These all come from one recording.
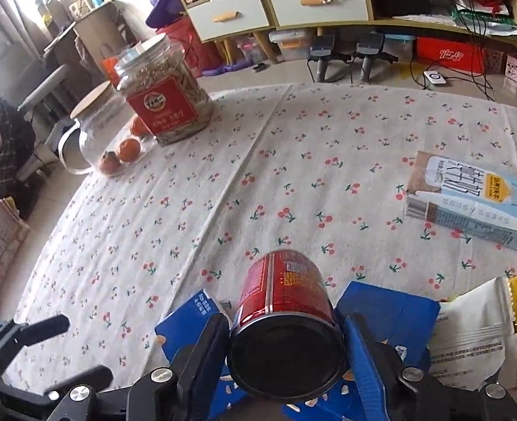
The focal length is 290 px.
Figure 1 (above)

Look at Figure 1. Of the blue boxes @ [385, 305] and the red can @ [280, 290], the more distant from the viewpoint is the blue boxes.
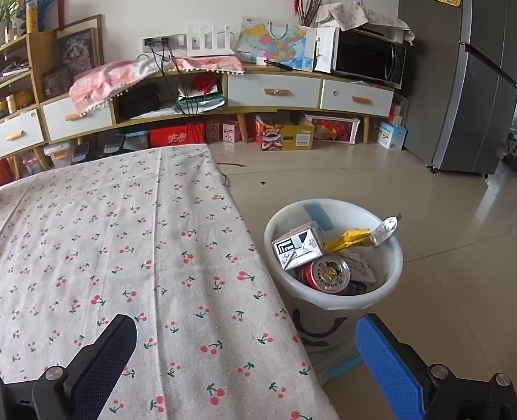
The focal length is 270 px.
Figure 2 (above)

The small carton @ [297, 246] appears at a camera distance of 0.283 metres.
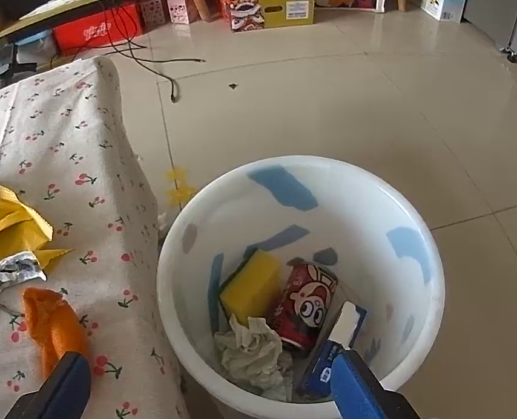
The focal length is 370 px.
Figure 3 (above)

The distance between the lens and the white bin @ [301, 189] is 0.299 metres.
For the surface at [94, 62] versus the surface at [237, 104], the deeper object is the surface at [237, 104].
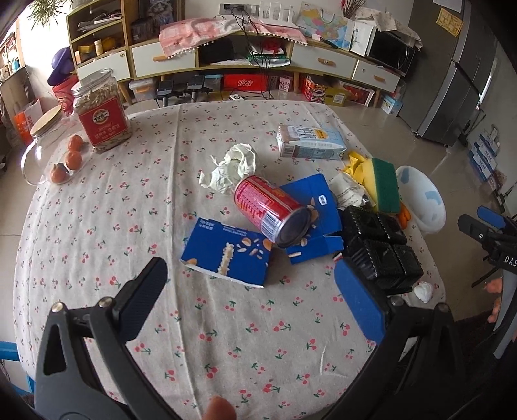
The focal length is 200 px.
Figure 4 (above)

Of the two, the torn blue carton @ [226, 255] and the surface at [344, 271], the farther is the torn blue carton @ [226, 255].
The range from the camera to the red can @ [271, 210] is 0.194 metres.
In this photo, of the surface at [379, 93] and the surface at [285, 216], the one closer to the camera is the surface at [285, 216].
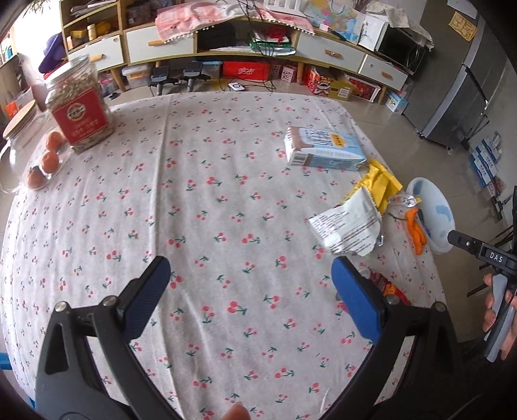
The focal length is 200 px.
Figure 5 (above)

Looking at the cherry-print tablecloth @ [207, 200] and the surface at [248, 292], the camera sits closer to the surface at [248, 292].
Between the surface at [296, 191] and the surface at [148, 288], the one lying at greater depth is the surface at [296, 191].
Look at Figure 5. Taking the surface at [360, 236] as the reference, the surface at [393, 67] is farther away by 0.668 metres.
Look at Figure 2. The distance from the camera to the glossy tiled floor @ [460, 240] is 0.839 metres.
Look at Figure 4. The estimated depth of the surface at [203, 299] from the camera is 0.194 metres.
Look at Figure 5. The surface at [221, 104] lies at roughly 0.329 metres from the camera.
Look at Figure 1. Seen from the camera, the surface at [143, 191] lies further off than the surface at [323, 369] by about 0.275 metres.
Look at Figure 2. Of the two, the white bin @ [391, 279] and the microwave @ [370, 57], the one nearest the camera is the white bin.
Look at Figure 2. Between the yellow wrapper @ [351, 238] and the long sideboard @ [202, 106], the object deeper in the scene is the long sideboard.
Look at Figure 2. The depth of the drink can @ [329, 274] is 0.278 metres.
